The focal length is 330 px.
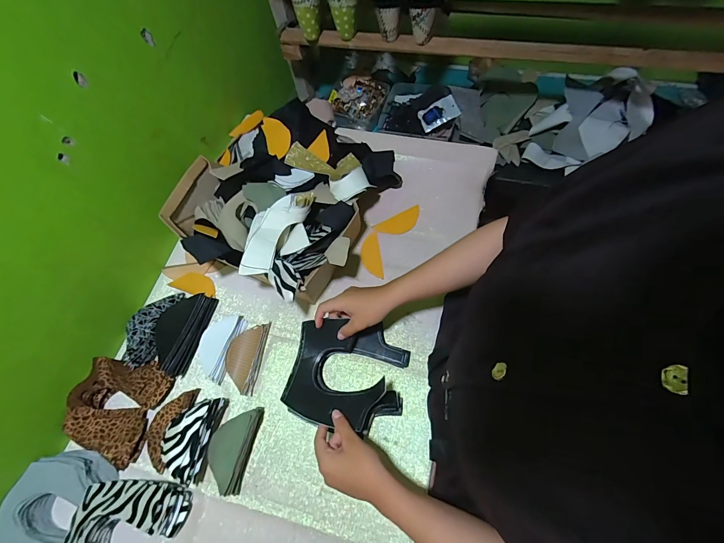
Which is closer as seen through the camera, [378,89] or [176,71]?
[176,71]

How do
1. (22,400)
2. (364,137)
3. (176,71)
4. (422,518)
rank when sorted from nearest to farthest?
1. (422,518)
2. (22,400)
3. (176,71)
4. (364,137)

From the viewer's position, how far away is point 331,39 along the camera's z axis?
0.761m

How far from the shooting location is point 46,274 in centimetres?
49.7

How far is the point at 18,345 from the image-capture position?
0.475m

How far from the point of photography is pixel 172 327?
23.64 inches

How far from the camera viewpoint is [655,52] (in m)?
0.625

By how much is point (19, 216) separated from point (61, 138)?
0.119 meters

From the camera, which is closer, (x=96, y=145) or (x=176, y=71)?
(x=96, y=145)

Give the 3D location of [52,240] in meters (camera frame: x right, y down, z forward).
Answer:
(-0.459, -0.046, 0.492)

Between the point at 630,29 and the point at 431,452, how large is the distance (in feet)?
3.154

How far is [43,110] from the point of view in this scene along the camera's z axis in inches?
17.03

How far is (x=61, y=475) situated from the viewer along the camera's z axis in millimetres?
517

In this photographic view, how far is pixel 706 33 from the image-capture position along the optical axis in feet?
2.282

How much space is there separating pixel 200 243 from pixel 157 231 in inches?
5.65

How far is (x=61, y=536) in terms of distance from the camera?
494 mm

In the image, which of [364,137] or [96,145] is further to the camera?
[364,137]

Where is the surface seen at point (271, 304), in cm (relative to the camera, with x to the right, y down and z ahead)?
(-17.5, 6.4, 64.0)

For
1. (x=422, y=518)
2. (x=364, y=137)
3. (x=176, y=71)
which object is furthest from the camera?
(x=364, y=137)

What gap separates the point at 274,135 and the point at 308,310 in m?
0.361

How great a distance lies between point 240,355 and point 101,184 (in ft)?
1.164

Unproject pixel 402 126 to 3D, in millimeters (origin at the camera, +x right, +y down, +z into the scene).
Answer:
(110, -388, 886)

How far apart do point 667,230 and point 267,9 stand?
3.052ft
